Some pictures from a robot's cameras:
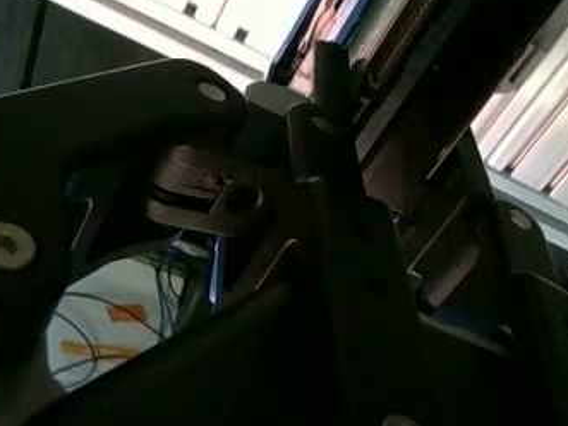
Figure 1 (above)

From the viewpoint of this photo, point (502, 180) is 54.6 centimeters away.
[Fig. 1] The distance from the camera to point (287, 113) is 12.1 centimeters.
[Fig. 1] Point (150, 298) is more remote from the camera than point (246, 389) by 152.3 centimeters.
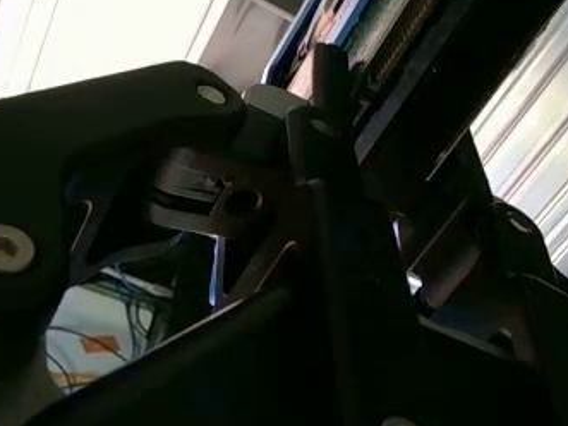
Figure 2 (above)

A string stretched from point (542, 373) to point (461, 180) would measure 5.4 centimeters.
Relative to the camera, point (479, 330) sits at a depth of 10.9 centimeters.
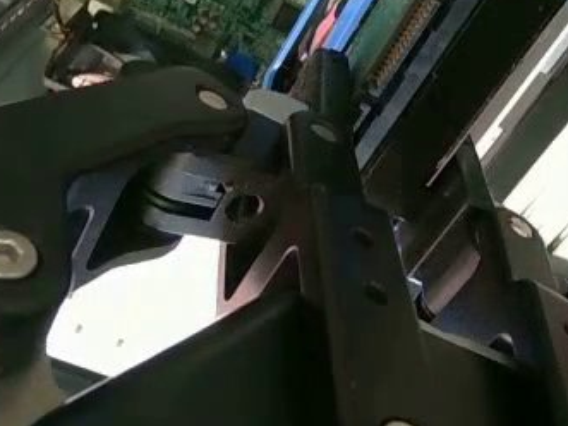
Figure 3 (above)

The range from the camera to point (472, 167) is 13.7 centimeters.
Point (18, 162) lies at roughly 8.3 centimeters from the camera.
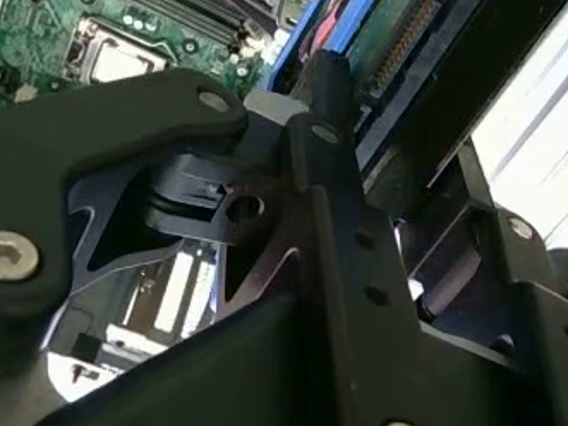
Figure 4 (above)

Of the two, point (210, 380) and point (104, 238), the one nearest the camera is point (210, 380).
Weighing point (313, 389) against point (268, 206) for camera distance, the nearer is point (313, 389).
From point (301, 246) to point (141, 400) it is 3.4 centimeters.
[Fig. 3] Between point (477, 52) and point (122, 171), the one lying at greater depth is point (477, 52).
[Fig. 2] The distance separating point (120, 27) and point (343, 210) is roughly 46.5 centimeters.
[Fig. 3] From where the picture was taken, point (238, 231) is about 11.3 centimeters away.
